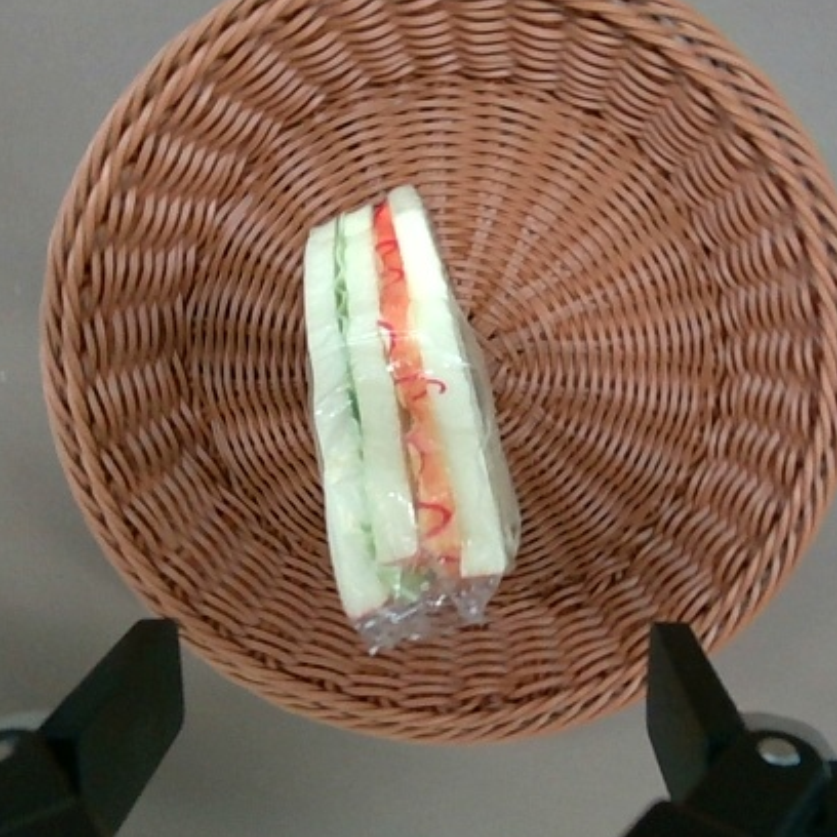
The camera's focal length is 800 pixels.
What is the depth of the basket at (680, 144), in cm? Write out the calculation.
True size ≈ 28.9 cm
Edge pixels: (114, 563), (788, 113)
Apparent size = √((788 − 114)² + (563 − 113)²) = 810 px
Depth = focal length × true size / apparent size = 800 × 28.9 / 810 = 28.5 cm
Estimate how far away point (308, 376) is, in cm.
31.5
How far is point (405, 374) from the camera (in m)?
0.249
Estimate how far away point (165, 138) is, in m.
0.275
